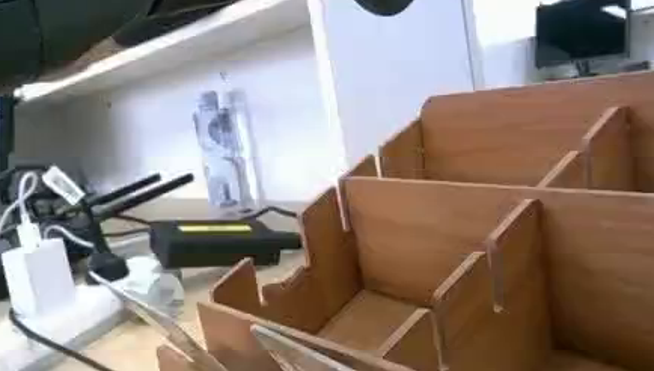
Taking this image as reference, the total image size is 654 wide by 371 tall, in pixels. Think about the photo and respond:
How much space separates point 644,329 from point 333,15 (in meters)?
0.426

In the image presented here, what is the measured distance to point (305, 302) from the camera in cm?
27.7

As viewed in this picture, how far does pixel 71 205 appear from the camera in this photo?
0.498 metres

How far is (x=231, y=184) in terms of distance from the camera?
0.962 m

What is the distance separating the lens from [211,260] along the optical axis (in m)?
0.549

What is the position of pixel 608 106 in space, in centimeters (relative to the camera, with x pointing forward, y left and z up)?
(22.8, -9.3, 2.6)

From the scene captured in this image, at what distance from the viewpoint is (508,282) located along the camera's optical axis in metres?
0.194

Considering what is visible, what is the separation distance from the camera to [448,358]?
183mm

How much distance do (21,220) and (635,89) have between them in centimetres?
39.5

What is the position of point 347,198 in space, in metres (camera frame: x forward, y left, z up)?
(0.280, -0.008, -0.006)

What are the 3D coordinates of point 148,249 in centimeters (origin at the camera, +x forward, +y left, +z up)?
(56.5, 16.0, -5.7)

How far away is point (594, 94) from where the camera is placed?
0.757 ft

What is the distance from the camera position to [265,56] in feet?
2.927

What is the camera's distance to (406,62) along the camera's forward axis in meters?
0.609

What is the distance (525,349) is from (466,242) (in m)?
0.046
